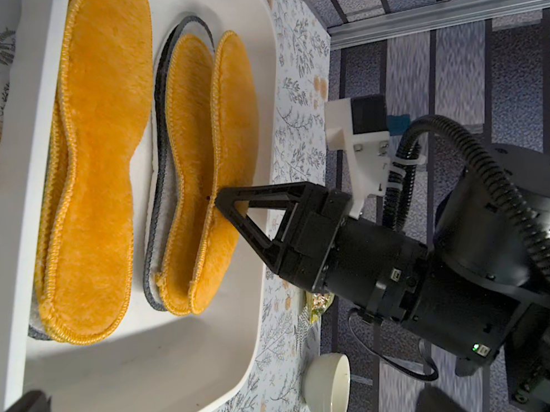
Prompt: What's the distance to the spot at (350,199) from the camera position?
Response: Roughly 0.265m

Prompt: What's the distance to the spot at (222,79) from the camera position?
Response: Roughly 0.322m

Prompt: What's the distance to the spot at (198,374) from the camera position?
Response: Roughly 0.329m

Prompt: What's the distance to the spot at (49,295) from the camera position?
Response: Roughly 0.196m

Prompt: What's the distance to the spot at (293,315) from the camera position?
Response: Roughly 0.643m

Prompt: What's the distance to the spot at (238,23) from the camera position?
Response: Roughly 0.369m

